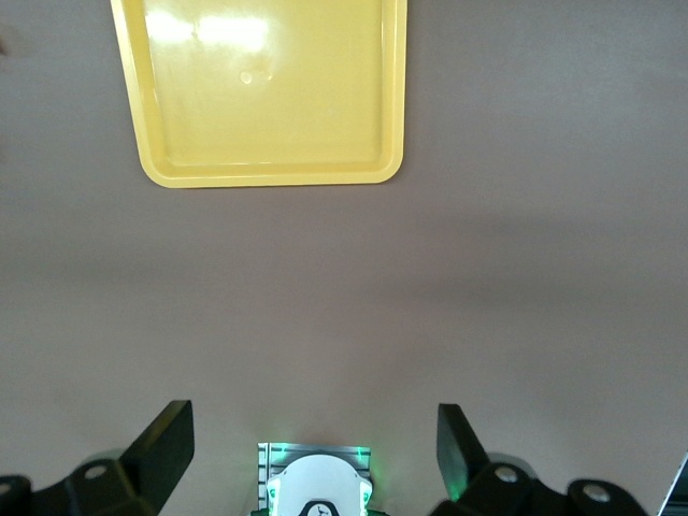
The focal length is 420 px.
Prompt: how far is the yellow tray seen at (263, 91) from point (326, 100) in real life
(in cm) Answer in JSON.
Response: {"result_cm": 8.0}

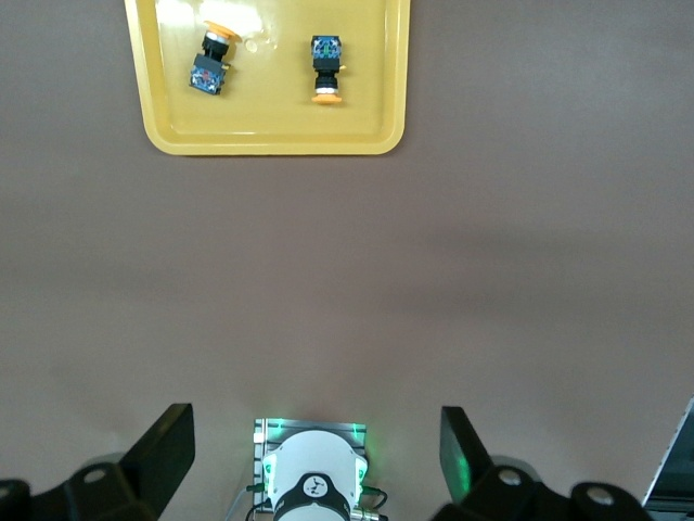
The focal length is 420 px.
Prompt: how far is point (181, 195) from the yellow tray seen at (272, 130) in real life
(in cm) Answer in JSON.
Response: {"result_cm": 16.1}

